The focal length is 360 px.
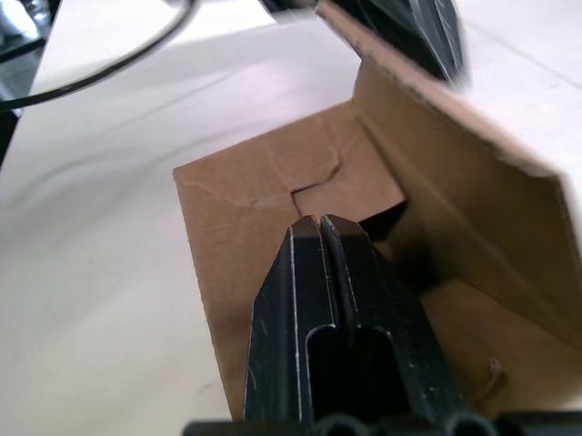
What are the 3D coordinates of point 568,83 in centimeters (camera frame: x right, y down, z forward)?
(17.3, -8.2, 22.0)

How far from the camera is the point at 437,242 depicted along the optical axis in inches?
4.07

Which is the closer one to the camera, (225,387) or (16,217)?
(225,387)

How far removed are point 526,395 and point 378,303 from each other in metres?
0.037

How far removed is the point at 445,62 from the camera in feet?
0.308

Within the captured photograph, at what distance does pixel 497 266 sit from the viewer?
0.080 metres

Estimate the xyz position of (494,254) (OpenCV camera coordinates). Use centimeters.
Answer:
(4.8, 1.0, 8.4)

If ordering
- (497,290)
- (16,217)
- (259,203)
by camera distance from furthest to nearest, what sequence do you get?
(16,217) → (259,203) → (497,290)

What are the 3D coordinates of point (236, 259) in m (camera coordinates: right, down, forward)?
(-0.016, 0.013, 0.103)

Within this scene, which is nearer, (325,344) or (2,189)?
(325,344)

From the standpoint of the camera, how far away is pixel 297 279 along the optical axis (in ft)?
0.216

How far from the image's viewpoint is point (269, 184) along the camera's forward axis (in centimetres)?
11.6

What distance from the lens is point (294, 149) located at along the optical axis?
12.3 centimetres

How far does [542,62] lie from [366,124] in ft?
0.655

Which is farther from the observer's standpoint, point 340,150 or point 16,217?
point 16,217

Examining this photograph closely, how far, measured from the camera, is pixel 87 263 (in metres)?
0.178

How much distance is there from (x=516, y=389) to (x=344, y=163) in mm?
76

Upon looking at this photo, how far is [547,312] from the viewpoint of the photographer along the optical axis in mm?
71

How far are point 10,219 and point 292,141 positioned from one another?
0.603ft

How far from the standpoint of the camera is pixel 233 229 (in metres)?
0.109

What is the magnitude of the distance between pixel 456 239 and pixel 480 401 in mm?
39

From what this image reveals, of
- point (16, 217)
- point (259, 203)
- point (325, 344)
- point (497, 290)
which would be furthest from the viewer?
point (16, 217)
